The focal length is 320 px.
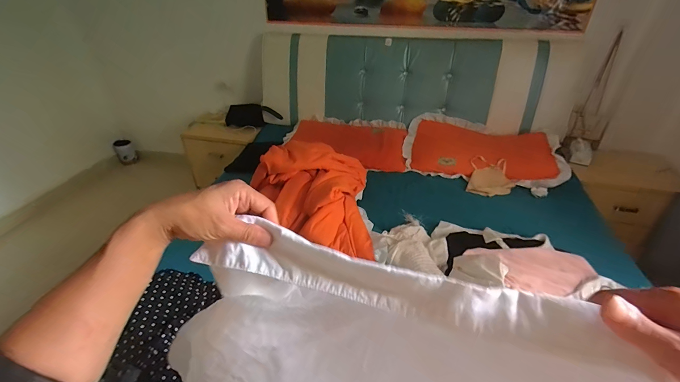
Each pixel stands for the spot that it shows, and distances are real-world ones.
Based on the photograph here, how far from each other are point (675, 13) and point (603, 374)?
7.232 ft

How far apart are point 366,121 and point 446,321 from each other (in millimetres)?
1884

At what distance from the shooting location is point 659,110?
1.701 meters

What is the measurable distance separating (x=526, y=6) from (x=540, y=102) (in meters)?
0.531

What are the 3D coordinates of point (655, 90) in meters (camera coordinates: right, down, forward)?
(1.689, -0.537, 1.698)

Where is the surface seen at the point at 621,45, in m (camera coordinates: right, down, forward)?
(1.517, -0.787, 1.707)

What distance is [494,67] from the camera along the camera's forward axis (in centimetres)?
184.1

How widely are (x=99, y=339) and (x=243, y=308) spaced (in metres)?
0.118

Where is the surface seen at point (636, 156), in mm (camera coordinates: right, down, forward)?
(1685, -195, 1805)

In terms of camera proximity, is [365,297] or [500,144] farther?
[500,144]

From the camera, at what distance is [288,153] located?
4.247ft

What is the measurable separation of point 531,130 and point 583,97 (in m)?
0.385

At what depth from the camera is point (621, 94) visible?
1.802 m

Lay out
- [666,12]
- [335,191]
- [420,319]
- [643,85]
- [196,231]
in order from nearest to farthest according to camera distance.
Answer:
[420,319] < [196,231] < [335,191] < [666,12] < [643,85]

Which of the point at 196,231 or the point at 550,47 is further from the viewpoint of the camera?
the point at 550,47

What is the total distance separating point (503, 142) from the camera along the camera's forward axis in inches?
68.22

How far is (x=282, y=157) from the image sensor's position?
4.153 ft

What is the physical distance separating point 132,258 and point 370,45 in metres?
1.905

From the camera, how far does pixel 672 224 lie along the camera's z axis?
147.7 cm

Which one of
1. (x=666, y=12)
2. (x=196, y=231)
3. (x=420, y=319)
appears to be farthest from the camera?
(x=666, y=12)

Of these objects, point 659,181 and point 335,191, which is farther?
point 659,181

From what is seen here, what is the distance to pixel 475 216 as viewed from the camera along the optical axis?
153.5cm

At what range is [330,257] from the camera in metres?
0.291
